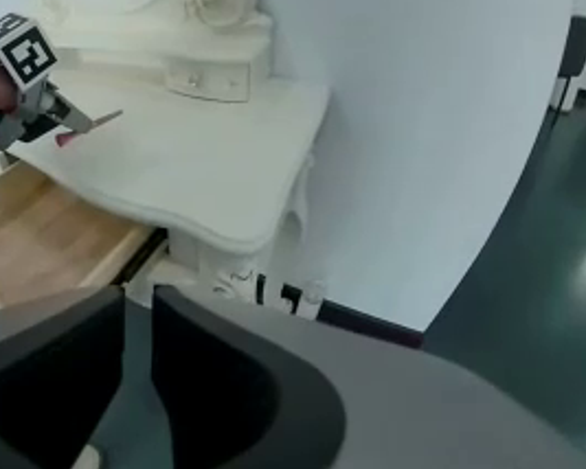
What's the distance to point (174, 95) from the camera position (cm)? About 57.8 cm from the camera.
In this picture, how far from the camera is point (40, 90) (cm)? Maybe 27.2 cm.
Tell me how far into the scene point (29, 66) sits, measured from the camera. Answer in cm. I'd say 24.3 cm.
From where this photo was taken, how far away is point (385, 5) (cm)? Point (385, 5) sits about 54.0 cm away.
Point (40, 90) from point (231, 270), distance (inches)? Estimated: 12.8 in.
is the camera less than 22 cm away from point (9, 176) no
